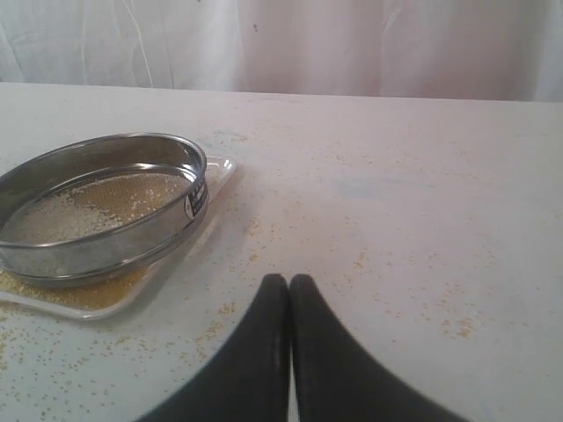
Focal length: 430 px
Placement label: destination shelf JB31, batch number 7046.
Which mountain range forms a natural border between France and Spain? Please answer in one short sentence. The Pyrenees form a natural border between France and Spain.
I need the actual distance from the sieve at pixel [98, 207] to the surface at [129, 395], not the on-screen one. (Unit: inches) 8.8
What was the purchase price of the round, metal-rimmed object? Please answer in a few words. The photo cannot show its price.
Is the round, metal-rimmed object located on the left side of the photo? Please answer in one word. Yes
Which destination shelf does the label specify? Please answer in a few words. Shelf JB31
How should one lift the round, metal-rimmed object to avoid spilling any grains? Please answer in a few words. Grip the rim and keep it level.
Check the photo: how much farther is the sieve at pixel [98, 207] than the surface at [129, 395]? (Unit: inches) 6.6
